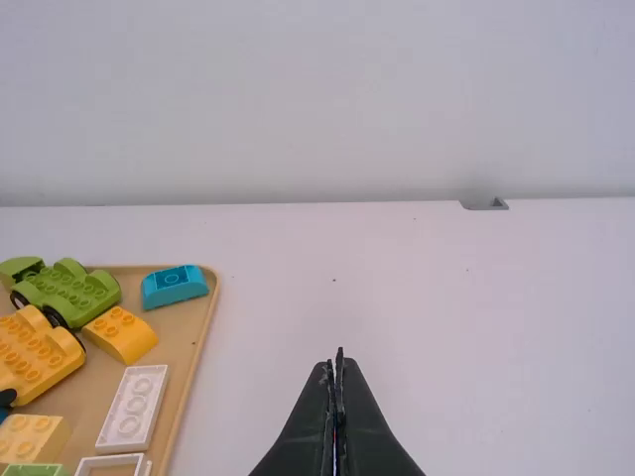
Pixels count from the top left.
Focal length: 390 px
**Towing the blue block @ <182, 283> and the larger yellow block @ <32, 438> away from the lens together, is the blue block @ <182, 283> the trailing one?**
No

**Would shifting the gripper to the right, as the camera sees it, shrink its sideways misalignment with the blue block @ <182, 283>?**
No

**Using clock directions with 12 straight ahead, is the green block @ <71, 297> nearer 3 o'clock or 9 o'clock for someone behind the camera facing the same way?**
9 o'clock

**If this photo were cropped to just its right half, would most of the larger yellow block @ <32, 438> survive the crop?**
No

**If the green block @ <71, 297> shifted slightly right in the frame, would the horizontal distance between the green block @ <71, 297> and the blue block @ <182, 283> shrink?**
Yes

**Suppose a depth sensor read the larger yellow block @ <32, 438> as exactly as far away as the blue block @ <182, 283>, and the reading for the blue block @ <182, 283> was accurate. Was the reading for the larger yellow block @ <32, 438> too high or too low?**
Too high

